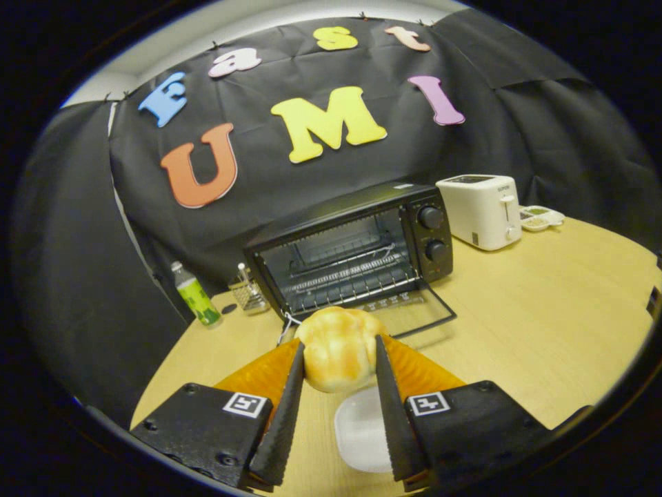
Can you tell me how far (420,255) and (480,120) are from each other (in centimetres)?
89.1

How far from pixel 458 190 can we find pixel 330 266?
1.157 feet

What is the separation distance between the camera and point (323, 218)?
1.093 feet

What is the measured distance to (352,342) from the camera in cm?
13.2

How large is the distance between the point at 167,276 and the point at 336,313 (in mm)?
851

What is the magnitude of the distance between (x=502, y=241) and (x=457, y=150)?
0.542m

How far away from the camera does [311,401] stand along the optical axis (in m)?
0.220

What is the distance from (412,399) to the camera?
2.40 inches

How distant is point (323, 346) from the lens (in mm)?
132

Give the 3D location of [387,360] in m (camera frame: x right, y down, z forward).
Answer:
(0.031, 0.073, 0.107)

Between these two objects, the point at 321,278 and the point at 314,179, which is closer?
the point at 321,278

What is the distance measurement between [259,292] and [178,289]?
20.8cm

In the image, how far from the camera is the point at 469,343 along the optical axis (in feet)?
0.765

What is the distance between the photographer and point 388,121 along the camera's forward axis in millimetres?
656

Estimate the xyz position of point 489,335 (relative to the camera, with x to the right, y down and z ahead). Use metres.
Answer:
(0.222, 0.141, 0.227)

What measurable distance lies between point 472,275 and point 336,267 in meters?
0.296

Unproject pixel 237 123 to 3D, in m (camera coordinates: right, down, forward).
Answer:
(-0.342, -0.515, 0.618)

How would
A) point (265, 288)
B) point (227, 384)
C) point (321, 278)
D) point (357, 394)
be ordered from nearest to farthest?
point (227, 384) → point (357, 394) → point (265, 288) → point (321, 278)

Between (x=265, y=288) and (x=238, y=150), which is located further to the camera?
(x=238, y=150)

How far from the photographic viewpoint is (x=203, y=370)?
0.309m

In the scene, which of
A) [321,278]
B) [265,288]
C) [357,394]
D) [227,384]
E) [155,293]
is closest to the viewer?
[227,384]

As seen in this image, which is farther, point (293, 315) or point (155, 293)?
point (155, 293)

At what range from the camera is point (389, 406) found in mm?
68
